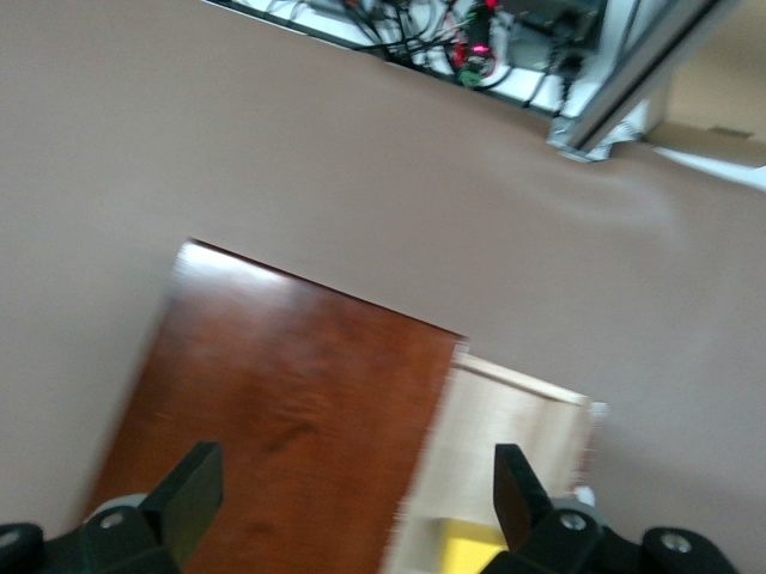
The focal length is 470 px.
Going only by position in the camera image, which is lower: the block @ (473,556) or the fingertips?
the block @ (473,556)
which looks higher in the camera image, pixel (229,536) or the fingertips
the fingertips
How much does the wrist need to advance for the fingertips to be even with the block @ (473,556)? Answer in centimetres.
24.5
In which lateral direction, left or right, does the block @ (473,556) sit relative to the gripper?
right
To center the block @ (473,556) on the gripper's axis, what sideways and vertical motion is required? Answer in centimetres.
9.0 to the right / 20.5 down
